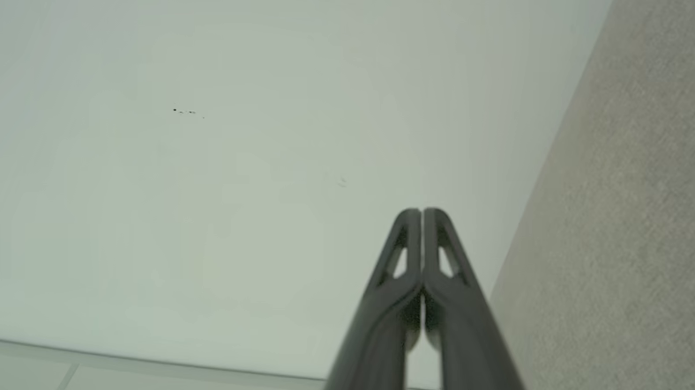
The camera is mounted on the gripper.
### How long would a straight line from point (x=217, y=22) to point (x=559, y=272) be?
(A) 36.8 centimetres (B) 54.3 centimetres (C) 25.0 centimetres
B

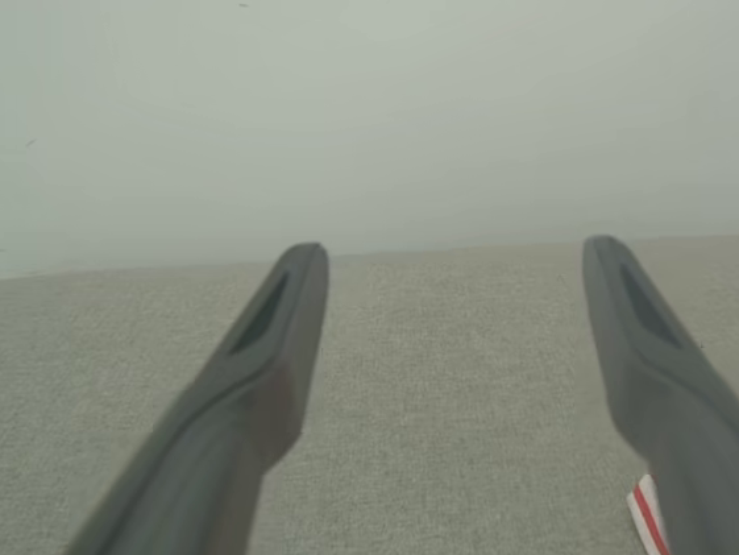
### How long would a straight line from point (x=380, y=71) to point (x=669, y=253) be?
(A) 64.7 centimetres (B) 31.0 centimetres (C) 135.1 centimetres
B

